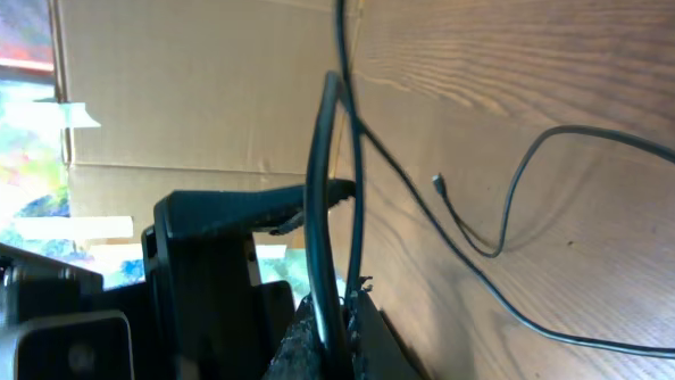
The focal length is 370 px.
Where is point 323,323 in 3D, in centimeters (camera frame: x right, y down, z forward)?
(-0.3, 2.7, 7.4)

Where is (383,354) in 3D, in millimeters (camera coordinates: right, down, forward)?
(8, 29, 65)

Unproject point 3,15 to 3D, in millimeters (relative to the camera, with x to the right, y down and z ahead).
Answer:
(-600, -314, 635)

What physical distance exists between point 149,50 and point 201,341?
73.4 cm

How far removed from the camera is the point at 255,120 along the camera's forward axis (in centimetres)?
83.2

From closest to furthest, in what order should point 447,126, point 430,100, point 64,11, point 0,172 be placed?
point 447,126, point 430,100, point 64,11, point 0,172

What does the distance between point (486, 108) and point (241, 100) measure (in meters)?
0.545

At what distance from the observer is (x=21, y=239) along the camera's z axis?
2.569ft

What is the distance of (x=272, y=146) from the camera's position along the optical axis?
86.7cm

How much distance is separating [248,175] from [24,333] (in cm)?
78.6

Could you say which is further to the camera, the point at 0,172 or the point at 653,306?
the point at 0,172

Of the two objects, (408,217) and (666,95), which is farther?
(408,217)

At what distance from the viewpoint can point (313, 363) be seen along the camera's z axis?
0.066 m

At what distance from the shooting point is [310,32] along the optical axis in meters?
0.798

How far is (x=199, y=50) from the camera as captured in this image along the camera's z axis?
2.448 feet

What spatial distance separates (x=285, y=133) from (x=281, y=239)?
28.8cm

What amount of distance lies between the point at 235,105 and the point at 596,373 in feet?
2.444

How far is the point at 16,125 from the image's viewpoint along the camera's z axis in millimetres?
702

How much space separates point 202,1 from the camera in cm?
71.6

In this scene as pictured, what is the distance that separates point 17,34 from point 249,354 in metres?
0.812

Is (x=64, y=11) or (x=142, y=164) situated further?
(x=142, y=164)

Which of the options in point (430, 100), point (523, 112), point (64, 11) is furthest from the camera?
point (64, 11)

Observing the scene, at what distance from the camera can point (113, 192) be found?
31.56 inches
